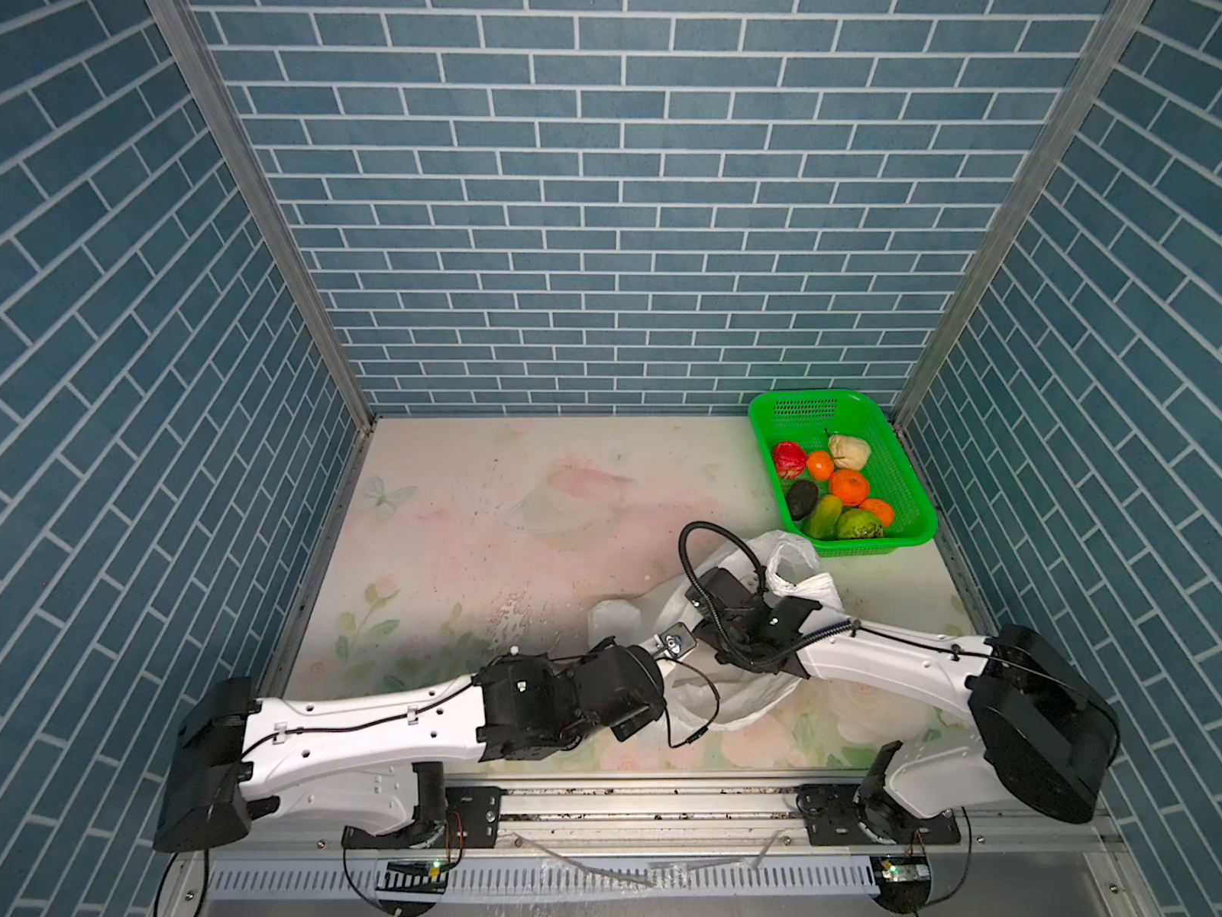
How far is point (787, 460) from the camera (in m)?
1.086
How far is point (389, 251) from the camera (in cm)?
98.2
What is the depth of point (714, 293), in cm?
104.4
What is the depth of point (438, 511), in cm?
108.4
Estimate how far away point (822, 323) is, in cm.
109.3
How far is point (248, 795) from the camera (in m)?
0.426
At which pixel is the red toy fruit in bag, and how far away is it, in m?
(790, 460), 1.085 m
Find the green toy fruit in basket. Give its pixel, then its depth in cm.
(852, 523), 98.6 cm
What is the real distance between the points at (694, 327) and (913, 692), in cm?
76.7
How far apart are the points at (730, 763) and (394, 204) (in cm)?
100.9
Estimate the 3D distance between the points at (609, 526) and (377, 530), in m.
0.438
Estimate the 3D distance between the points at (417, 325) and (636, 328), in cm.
42.9
